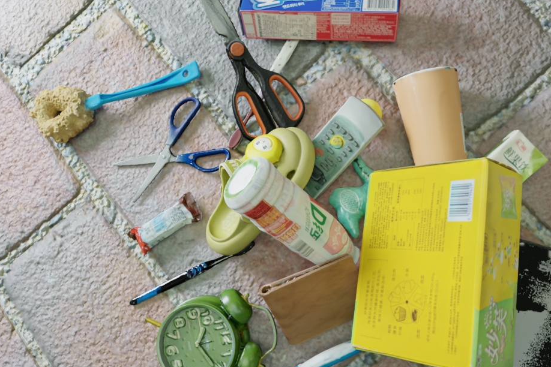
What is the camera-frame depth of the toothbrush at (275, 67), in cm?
75.3
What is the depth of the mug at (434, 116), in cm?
67.5
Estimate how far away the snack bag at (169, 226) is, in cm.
74.0
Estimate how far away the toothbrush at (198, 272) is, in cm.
72.8
